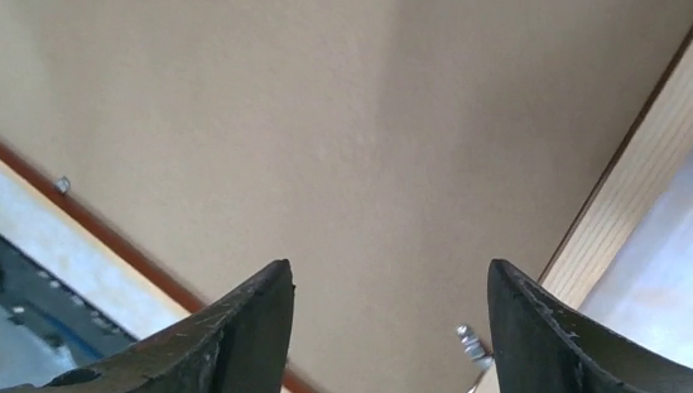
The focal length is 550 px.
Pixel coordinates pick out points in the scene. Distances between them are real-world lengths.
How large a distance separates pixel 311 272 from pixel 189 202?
82 mm

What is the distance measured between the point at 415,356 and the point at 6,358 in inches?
26.03

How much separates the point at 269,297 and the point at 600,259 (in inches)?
4.21

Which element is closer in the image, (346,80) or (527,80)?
(527,80)

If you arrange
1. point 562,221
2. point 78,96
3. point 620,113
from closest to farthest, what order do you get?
1. point 620,113
2. point 562,221
3. point 78,96

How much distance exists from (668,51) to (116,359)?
0.479 feet

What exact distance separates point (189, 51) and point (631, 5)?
0.597 feet

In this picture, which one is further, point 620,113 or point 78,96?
point 78,96

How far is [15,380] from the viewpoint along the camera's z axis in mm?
750

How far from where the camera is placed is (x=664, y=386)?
65 millimetres

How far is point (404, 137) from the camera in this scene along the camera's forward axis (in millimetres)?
200

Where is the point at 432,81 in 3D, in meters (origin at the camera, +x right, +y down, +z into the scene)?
(0.030, -0.039, 0.184)

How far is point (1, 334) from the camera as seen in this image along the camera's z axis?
0.679m

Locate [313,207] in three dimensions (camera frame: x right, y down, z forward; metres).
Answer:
(-0.014, 0.005, 0.245)

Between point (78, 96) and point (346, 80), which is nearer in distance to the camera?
point (346, 80)

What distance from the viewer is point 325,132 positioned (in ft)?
0.725

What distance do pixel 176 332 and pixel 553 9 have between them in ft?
0.425

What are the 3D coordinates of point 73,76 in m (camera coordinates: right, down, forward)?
(-0.149, -0.066, 0.316)

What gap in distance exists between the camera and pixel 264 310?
11.6 centimetres

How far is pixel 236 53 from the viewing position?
23.1 cm

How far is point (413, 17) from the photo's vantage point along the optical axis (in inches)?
6.97

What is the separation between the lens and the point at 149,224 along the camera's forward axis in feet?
1.118

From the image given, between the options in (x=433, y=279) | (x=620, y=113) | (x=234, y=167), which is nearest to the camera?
(x=620, y=113)
